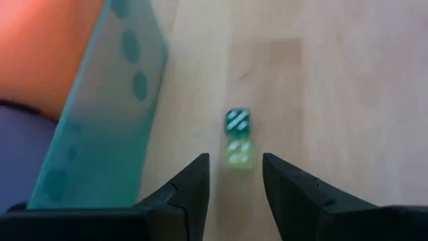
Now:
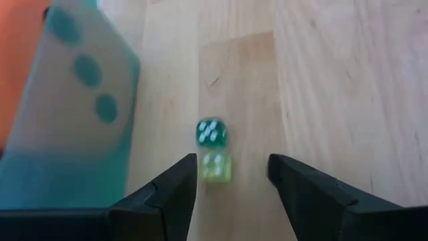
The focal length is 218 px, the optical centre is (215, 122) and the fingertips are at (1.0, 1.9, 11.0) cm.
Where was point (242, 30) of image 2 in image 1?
[273, 32]
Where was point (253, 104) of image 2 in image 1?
[278, 102]
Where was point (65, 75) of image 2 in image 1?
[115, 47]
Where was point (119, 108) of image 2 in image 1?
[149, 87]
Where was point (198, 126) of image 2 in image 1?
[227, 114]
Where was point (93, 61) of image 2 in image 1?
[136, 41]
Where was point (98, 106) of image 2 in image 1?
[135, 83]
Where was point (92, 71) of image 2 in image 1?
[134, 48]
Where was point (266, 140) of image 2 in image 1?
[288, 136]
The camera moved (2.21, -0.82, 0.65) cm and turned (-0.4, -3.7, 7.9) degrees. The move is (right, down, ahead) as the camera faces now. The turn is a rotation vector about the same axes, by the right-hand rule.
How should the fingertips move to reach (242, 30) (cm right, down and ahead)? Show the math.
In image 1: (273, 32)
Lens distortion: small
With the camera's turn undone = (273, 32) rotated by (0.4, 3.7, -7.9) degrees = (275, 20)
Disparity in x = 275 - 242 = 33 px
Pixels from centre = 275 - 215 = 60 px
Depth = (focal length * move right - pixels from centre * move ahead) / disparity = (218 * 2.21 - 60 * 0.65) / 33 = (481.78 - 39) / 33 = 442.78 / 33 = 13.4 cm
Right of the camera = (x - centre x) * depth / focal length = (242 - 215) * 13.4 / 218 = 1.7 cm
Down from the camera = (y - centre y) * depth / focal length = (30 - 122) * 13.4 / 218 = -5.7 cm
Offset = (right, down, depth) - fingertips = (1.7, -5.7, 13.4) - (1.0, 1.9, 11.0) = (0.7, -7.6, 2.4) cm
Between the fingers? no
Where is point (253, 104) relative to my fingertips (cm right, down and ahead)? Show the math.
In image 1: (278, 102)
Lens distortion: small
With the camera's turn undone = (278, 102) rotated by (0.4, 3.7, -7.9) degrees = (290, 90)
Disparity in x = 290 - 253 = 37 px
Pixels from centre = 290 - 215 = 75 px
Depth = (focal length * move right - pixels from centre * move ahead) / disparity = (218 * 2.21 - 75 * 0.65) / 37 = (481.78 - 48.75) / 37 = 433.03 / 37 = 11.7 cm
Right of the camera = (x - centre x) * depth / focal length = (253 - 215) * 11.7 / 218 = 2.0 cm
Down from the camera = (y - centre y) * depth / focal length = (104 - 122) * 11.7 / 218 = -1.0 cm
Offset = (right, down, depth) - fingertips = (2.0, -1.0, 11.7) - (1.0, 1.9, 11.0) = (1.0, -2.9, 0.7) cm
Between the fingers? no
